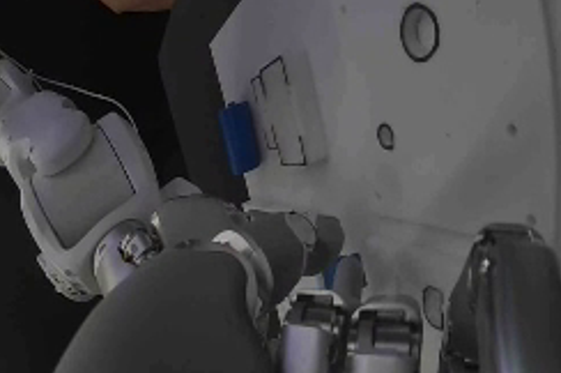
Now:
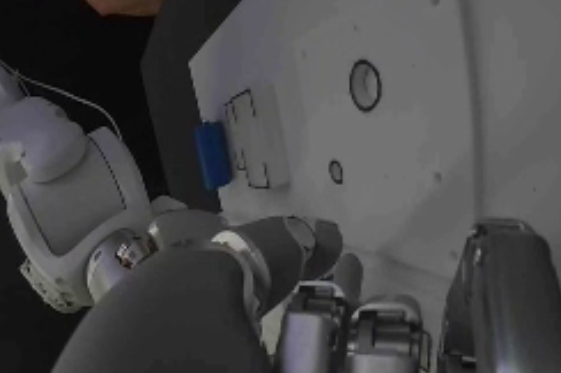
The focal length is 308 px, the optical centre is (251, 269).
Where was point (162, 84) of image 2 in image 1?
[181, 72]
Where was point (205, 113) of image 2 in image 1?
[229, 95]
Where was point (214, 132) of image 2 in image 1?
[240, 113]
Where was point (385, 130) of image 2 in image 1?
[444, 81]
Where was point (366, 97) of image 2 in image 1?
[421, 47]
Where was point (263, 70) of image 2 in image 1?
[294, 36]
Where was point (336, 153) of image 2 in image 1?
[386, 114]
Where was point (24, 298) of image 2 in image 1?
[47, 301]
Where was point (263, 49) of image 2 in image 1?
[293, 13]
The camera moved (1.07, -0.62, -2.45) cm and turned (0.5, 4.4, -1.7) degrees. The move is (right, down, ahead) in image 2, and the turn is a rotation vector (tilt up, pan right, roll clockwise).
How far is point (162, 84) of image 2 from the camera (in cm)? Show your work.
Match in image 1: (181, 72)
Lens distortion: too large to triangulate
Depth by eye: about 50.0 cm
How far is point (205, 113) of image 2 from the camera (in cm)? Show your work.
Match in image 1: (229, 95)
Lens distortion: too large to triangulate
Depth by eye: about 35.9 cm
